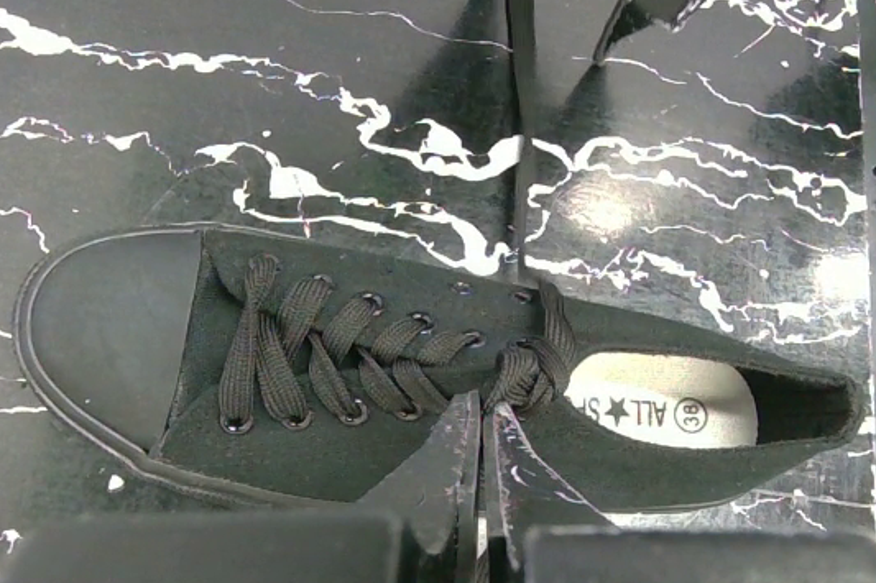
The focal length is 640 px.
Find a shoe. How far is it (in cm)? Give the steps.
Location: (247, 365)
Opposite edges: (15, 322), (790, 469)
Apparent size = sqrt((790 - 15)**2 + (469 - 322)**2) = 789 px
Physical size ~ 23.3 cm
Depth = focal length * physical size / apparent size = 640 * 23.3 / 789 = 18.9 cm
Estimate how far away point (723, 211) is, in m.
0.282
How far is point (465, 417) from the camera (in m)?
0.125
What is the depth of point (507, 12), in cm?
28.3
